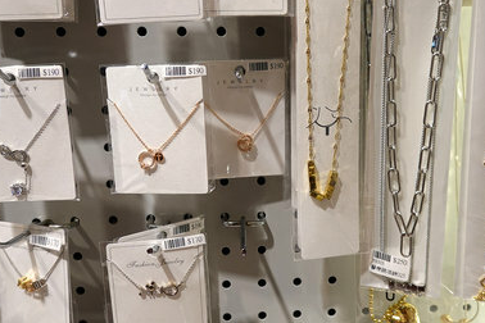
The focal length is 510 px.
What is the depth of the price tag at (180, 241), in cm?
29.8
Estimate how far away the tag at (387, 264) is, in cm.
34.0
